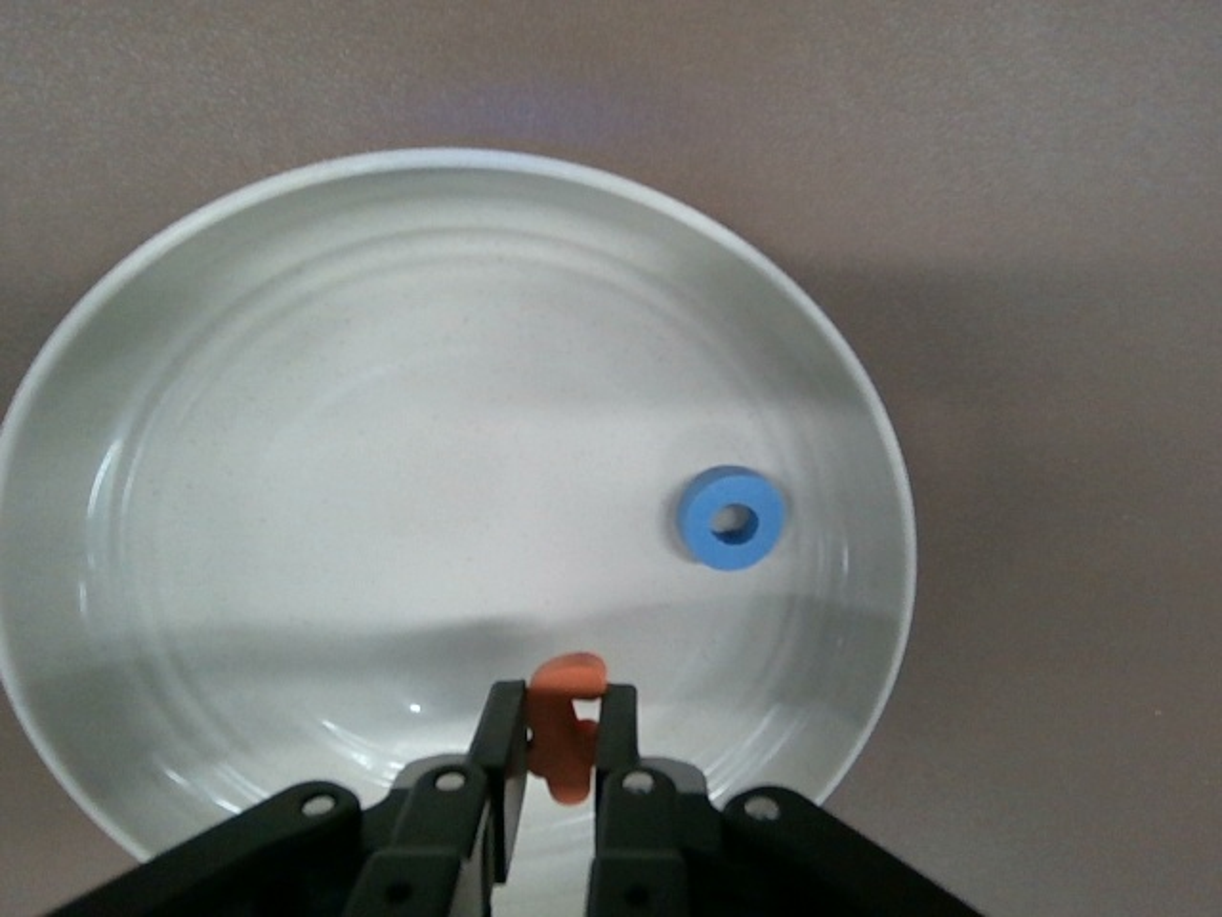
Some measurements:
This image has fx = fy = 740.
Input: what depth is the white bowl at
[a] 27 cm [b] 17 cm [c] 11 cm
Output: b
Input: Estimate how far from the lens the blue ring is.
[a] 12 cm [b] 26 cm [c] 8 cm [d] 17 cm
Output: d
